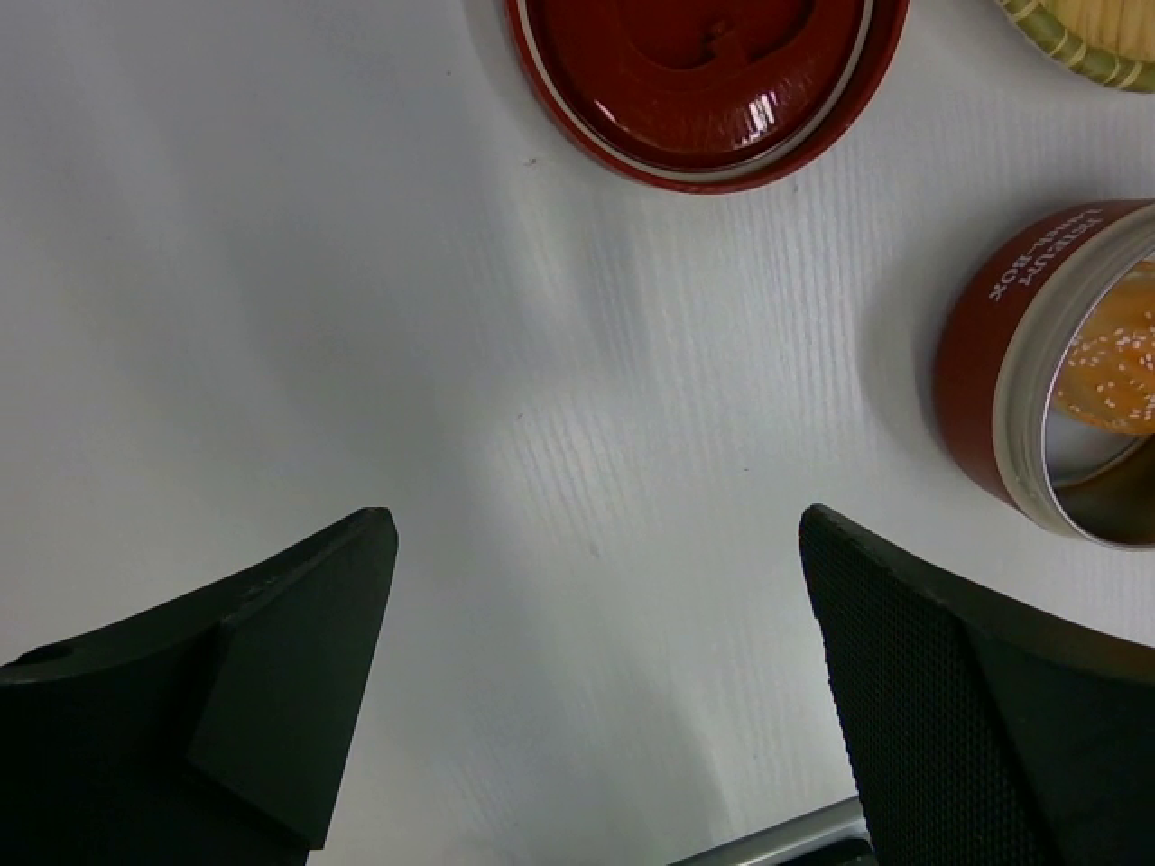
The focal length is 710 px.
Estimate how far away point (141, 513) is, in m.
0.227
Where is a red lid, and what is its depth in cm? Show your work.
Location: (692, 94)
Opposite edges: (538, 95), (870, 95)
Size in pixels = 870 − 538 = 332 px
Actual size ≈ 10.0 cm
Depth = focal length × actual size ÷ size in pixels = 710 × 10.0 ÷ 332 = 21.4 cm
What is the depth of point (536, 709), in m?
0.278
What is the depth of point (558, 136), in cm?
21.3
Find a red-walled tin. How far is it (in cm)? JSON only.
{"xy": [1016, 320], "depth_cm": 22.1}
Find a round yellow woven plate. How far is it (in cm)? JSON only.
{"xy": [1101, 36], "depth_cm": 21.5}
